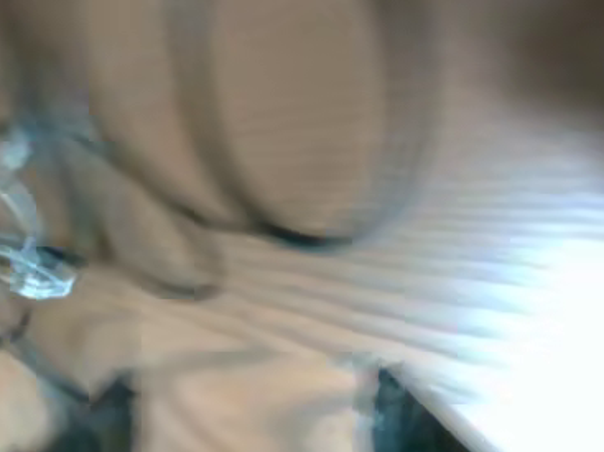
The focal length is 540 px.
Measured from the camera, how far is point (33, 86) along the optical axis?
1.020 feet

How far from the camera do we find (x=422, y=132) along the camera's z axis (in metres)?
0.156

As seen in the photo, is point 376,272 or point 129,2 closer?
point 376,272

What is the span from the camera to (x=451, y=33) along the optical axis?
144 mm

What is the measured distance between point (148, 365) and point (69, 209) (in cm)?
10.9

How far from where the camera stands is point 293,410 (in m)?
0.224

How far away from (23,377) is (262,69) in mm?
414

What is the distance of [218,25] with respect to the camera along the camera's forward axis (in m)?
0.197

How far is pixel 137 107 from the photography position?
244mm

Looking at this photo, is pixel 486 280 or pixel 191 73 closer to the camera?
pixel 486 280

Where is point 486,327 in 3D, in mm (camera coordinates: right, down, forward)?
(52, 29, 159)

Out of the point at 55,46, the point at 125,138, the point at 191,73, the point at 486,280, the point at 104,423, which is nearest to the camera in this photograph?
the point at 104,423

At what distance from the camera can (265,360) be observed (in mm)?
228

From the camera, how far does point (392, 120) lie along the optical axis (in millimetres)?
161

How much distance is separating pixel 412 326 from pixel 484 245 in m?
0.038

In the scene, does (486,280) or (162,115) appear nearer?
(486,280)

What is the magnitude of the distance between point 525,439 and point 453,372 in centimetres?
2.6

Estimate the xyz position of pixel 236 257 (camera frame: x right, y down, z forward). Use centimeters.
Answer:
(-2.8, 1.3, 22.4)

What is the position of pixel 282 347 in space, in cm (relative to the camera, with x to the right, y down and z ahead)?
(-0.9, 5.0, 21.9)

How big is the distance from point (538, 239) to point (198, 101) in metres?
0.136

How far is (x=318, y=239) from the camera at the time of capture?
0.629 feet

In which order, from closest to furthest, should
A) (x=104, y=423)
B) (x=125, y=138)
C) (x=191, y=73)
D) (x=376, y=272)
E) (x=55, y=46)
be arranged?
(x=104, y=423), (x=376, y=272), (x=191, y=73), (x=125, y=138), (x=55, y=46)

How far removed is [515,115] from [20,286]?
40.0cm
